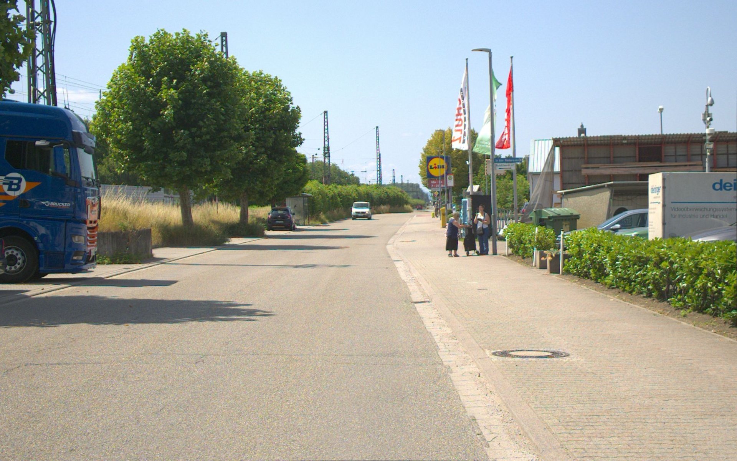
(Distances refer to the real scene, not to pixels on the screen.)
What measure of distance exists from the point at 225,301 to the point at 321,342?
709 cm

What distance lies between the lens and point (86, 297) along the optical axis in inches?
904

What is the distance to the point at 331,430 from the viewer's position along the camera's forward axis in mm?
9140

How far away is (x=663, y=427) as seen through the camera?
8964 millimetres

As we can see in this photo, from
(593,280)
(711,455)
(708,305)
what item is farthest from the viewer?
(593,280)

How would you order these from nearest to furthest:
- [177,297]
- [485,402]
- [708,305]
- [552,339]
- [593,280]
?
[485,402], [552,339], [708,305], [177,297], [593,280]

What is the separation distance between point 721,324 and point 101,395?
29.0 ft

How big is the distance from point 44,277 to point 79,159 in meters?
3.01

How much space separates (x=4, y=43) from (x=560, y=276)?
12.9m

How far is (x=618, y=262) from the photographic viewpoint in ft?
76.4

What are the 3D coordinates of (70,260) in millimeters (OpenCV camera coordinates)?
(-6175, 721, 27511)

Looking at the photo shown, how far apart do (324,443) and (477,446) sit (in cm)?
101

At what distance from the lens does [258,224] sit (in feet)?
241

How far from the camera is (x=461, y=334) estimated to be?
16178 mm

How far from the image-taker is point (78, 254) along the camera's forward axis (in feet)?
90.1

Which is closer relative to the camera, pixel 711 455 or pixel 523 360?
pixel 711 455

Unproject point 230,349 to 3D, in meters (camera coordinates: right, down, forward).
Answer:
(-1.49, 1.35, 14.48)

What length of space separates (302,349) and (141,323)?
158 inches

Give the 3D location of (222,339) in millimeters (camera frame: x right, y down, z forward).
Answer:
(-1684, 1327, 15450)

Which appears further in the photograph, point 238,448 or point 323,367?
point 323,367

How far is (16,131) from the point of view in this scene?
27292 millimetres

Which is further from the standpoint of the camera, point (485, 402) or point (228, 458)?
point (485, 402)

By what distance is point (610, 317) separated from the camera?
57.9 feet
